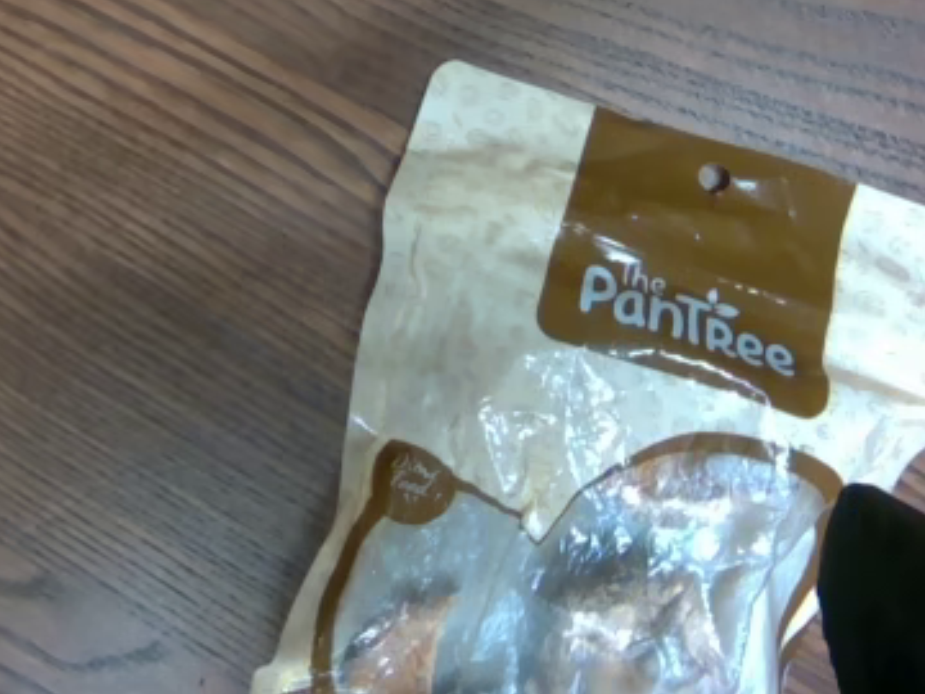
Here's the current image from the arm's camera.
In order to align with the Pantree snack pouch, should the arm translate left or right? Return JSON.
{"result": "right"}
Does the TCP fall short of the Pantree snack pouch after 20 cm along its heading? Return JSON.
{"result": false}
